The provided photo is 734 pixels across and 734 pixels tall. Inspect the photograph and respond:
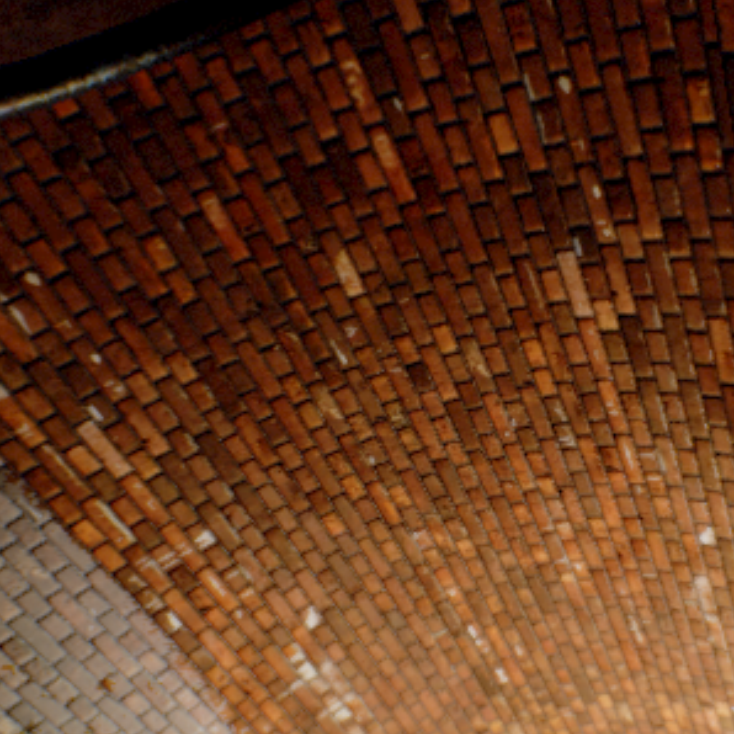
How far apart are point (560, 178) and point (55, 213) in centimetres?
191

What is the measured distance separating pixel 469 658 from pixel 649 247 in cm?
289

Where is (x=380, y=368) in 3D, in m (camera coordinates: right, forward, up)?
(0.09, 3.65, -0.02)

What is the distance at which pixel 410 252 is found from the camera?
332cm

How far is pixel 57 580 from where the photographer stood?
376 centimetres

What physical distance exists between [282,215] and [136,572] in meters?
1.83

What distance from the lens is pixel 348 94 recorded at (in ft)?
9.95

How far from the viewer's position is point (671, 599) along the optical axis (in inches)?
155

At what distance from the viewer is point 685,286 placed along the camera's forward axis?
2.78m

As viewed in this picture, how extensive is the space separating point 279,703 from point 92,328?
7.60 ft

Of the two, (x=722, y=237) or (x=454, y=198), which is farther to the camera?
(x=454, y=198)

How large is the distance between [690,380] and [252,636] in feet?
8.62

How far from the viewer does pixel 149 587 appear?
3921 millimetres

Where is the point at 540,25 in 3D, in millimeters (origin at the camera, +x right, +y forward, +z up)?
(573, 2579, 1081)

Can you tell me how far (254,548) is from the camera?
403cm

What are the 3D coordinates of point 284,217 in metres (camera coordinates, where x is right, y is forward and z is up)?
(-0.30, 3.34, 0.58)

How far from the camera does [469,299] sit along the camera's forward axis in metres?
3.35

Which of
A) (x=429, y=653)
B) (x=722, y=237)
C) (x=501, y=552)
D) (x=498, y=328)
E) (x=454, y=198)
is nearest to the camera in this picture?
(x=722, y=237)

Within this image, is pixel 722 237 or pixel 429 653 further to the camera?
pixel 429 653

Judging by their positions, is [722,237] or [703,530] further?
[703,530]

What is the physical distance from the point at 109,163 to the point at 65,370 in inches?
33.8

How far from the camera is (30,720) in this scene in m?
3.90

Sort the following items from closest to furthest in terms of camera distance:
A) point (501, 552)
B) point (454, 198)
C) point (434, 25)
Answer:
point (434, 25) < point (454, 198) < point (501, 552)
